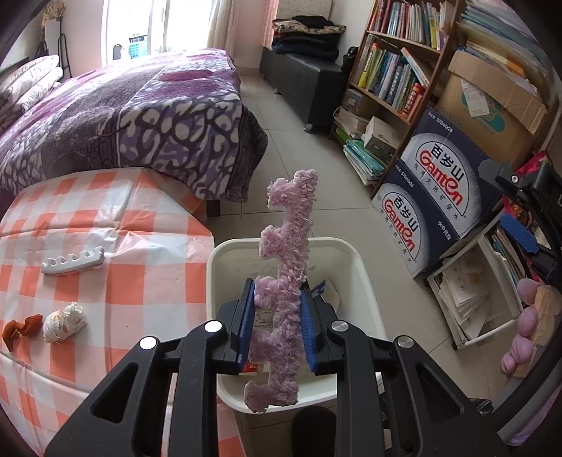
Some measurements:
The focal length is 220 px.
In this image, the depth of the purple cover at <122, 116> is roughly 326 millimeters.
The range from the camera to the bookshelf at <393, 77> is 622 millimeters.
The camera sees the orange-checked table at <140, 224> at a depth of 287 millimeters.
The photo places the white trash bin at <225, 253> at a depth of 287 millimeters.
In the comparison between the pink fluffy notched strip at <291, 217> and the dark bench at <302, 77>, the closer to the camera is the pink fluffy notched strip.
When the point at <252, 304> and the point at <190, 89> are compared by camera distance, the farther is the point at <190, 89>.
